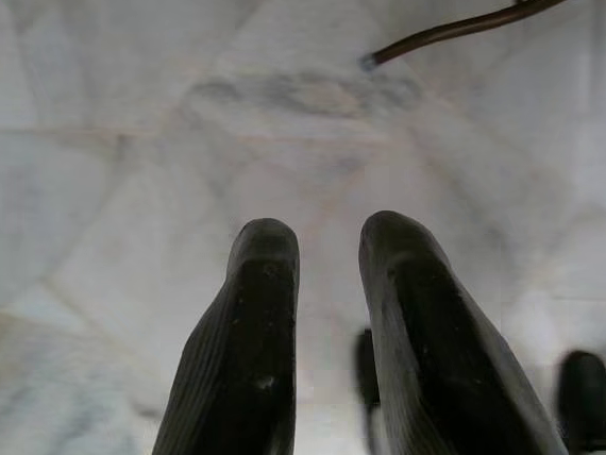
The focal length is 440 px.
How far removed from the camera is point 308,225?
0.681 metres

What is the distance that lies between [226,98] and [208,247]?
0.262 meters

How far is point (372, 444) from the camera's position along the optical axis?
63.4 centimetres

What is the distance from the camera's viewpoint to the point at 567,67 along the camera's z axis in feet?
2.490

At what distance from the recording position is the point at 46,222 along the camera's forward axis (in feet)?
2.533

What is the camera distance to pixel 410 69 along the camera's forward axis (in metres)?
0.720

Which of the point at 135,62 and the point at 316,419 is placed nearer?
the point at 316,419

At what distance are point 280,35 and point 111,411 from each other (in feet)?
2.250

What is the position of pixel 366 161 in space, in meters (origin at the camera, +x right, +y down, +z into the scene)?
(0.100, -0.106, 0.688)

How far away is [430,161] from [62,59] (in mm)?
701

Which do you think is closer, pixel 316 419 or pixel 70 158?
pixel 316 419

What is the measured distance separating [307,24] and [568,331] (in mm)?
651

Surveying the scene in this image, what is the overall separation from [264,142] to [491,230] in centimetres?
38.7

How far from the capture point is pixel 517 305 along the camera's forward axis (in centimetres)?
65.0

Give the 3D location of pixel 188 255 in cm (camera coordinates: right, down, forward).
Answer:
(-18.5, 4.6, 69.5)

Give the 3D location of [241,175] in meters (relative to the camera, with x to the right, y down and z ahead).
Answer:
(-0.101, -0.084, 0.704)

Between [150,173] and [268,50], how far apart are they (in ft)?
0.984

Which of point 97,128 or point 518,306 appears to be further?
point 97,128

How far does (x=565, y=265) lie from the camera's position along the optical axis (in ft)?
2.145

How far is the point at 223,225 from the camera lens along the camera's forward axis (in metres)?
0.693

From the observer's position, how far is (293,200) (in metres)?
0.687
